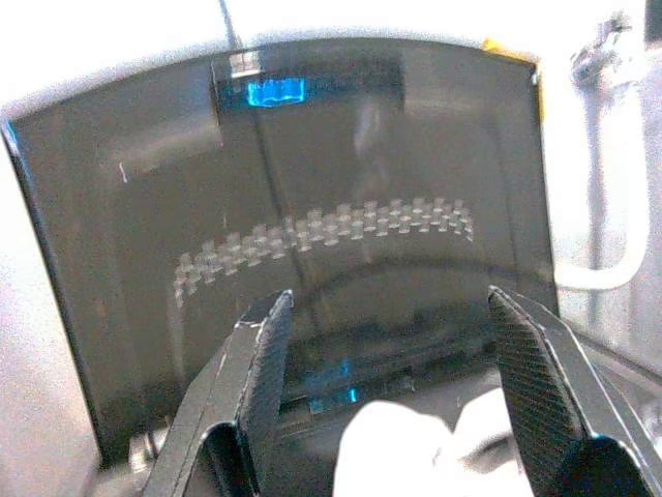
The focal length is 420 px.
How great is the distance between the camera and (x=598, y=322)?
2.350 feet

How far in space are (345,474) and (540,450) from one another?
0.260 m

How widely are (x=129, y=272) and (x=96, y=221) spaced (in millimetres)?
45

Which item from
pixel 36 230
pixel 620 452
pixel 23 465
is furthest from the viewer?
pixel 23 465

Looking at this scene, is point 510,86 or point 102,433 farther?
point 510,86

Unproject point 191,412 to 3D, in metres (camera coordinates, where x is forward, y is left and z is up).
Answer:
(0.070, 0.024, -0.028)

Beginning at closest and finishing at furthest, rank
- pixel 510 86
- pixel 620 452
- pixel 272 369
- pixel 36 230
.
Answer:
1. pixel 620 452
2. pixel 272 369
3. pixel 36 230
4. pixel 510 86

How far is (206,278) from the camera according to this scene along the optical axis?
343 millimetres

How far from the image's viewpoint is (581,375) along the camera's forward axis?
0.074 m

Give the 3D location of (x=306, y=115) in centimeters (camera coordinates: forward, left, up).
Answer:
(33.4, 2.2, 10.5)

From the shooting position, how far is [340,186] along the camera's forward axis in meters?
0.355

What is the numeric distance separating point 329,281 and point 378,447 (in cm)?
13.9

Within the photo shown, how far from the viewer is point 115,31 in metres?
0.428

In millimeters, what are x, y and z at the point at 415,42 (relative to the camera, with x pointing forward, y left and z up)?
(341, -66, 167)

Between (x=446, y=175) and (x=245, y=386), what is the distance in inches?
13.27

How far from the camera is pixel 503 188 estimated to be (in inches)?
15.55

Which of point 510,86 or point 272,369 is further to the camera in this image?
point 510,86

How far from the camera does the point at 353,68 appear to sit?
1.085 ft

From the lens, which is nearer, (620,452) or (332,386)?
(620,452)

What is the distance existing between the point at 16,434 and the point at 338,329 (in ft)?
1.329

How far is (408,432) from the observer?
32.8 cm

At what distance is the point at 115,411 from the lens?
334mm

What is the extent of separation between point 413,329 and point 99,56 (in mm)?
419
